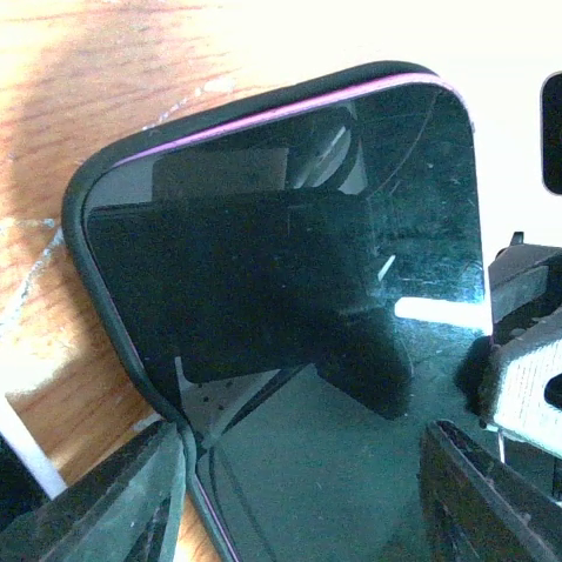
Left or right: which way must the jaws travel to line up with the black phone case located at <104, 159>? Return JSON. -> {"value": "left"}
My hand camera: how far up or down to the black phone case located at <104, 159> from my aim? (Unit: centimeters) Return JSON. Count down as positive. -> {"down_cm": -5.8}
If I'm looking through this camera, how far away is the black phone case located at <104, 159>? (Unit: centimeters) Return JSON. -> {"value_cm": 7.5}
